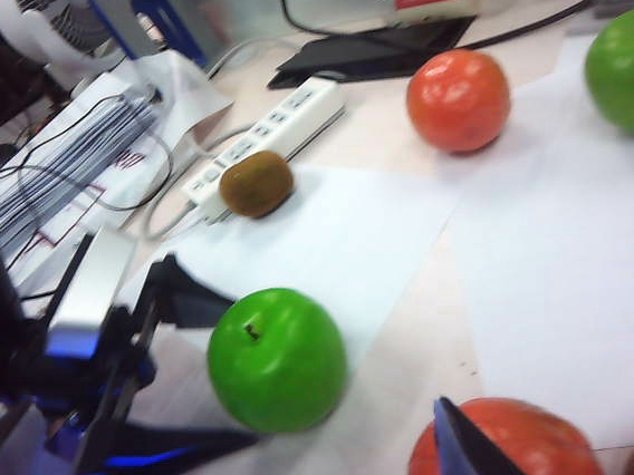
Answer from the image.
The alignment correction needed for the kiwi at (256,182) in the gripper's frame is 2.3 cm left and 14.2 cm down.
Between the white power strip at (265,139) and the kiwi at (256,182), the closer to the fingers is the kiwi.
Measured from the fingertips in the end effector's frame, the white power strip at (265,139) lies 1.9 cm left, 13.5 cm down and 42.3 cm forward.
